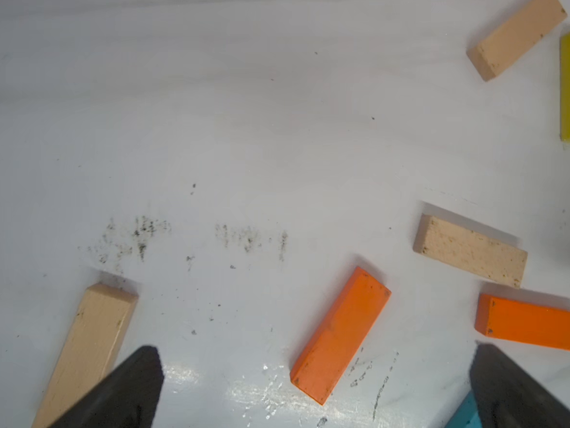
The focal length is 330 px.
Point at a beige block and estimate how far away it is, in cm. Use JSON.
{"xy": [446, 243], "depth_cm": 24.9}
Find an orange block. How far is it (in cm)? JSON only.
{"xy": [353, 313], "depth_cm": 23.6}
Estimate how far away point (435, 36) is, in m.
0.272
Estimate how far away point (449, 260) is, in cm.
24.9
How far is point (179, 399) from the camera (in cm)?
22.7
